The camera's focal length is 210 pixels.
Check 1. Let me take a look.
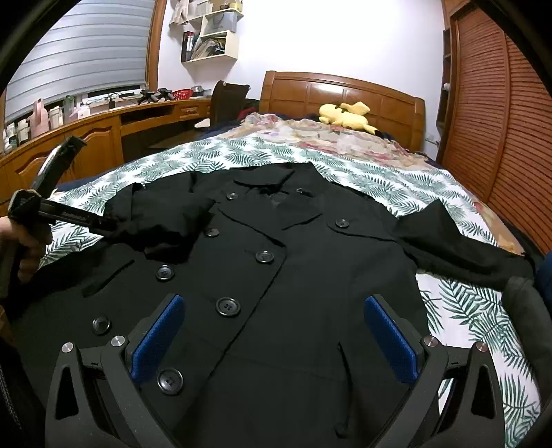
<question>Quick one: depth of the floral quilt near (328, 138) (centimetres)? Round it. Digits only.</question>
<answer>120</answer>
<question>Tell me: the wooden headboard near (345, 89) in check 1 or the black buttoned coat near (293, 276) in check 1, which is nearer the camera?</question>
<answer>black buttoned coat</answer>
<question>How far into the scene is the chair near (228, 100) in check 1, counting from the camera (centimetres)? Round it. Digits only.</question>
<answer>116</answer>
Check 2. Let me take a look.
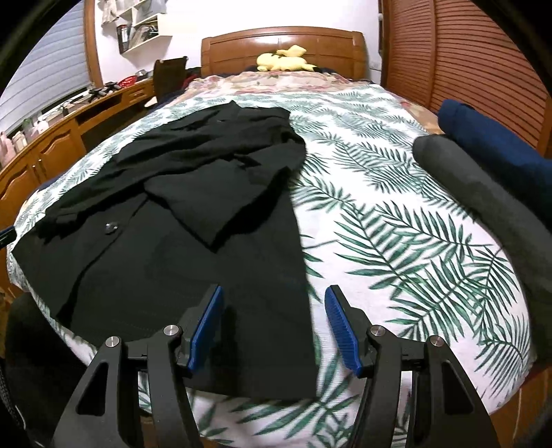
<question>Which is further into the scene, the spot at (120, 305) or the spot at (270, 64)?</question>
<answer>spot at (270, 64)</answer>
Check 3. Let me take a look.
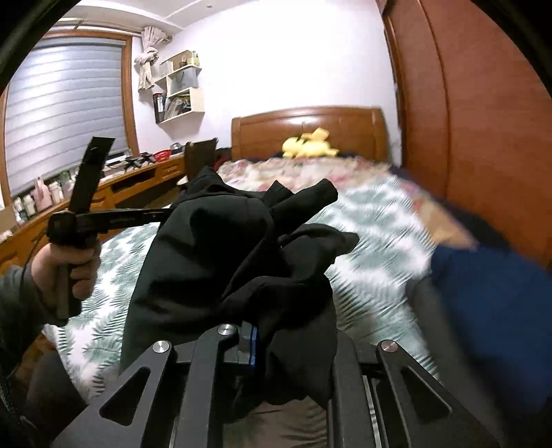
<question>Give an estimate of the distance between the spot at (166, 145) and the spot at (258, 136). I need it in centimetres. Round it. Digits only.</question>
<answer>102</answer>
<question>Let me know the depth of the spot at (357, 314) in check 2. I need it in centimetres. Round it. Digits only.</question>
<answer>9</answer>
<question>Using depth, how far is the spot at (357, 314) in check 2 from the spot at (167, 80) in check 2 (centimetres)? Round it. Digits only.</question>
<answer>152</answer>
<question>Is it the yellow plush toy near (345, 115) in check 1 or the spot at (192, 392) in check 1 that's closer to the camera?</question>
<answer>spot at (192, 392) in check 1</answer>
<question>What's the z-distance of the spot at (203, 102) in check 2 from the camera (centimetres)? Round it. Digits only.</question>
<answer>72</answer>
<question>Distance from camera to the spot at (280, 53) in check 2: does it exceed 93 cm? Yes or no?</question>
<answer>Yes</answer>
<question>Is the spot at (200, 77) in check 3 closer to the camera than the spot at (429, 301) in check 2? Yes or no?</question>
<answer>No</answer>
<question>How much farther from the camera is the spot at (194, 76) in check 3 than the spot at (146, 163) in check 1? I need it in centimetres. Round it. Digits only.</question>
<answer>91</answer>
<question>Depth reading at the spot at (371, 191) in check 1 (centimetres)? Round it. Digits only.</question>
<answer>55</answer>
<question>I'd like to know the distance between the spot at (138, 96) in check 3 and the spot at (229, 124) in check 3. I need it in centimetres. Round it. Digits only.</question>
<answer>99</answer>
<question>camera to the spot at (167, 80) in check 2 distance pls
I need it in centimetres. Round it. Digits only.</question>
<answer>97</answer>
